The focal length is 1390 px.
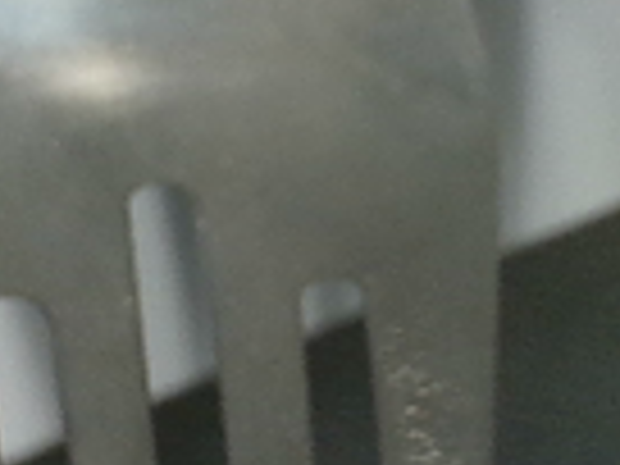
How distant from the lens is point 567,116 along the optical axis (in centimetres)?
11.1

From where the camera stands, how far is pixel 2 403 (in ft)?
0.410

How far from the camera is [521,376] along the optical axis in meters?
0.299

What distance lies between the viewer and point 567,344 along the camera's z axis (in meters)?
0.301

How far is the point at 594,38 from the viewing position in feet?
0.347

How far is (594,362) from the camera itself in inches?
11.63

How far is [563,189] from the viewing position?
117 mm

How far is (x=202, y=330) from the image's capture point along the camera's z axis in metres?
0.122

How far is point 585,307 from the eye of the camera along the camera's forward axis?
0.305 m
